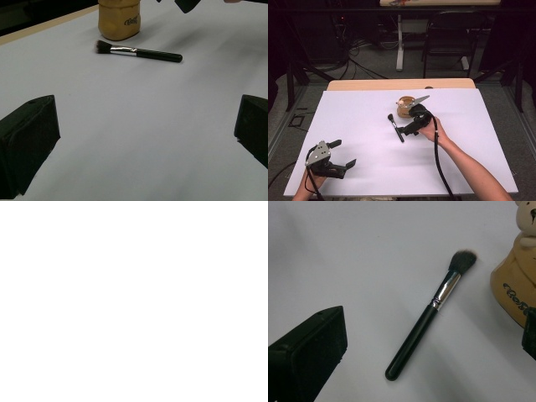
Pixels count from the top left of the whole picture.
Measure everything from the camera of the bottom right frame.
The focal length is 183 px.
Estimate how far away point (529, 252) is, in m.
0.111
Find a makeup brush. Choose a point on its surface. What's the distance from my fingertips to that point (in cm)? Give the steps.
Where the fingertips would meet: at (433, 312), depth ~ 11.2 cm
Makeup brush: at (430, 313), depth ~ 16.9 cm
Forward = object depth - fingertip depth = 16.9 - 11.2 = 5.7 cm
Right of the fingertips ~ 0.2 cm
Down from the fingertips ~ 0.5 cm
Total distance = sqrt(forward**2 + right**2 + down**2) = sqrt(5.7**2 + 0.2**2 + 0.5**2) = 5.7 cm
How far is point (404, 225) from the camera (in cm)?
24.5
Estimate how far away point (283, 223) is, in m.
0.279
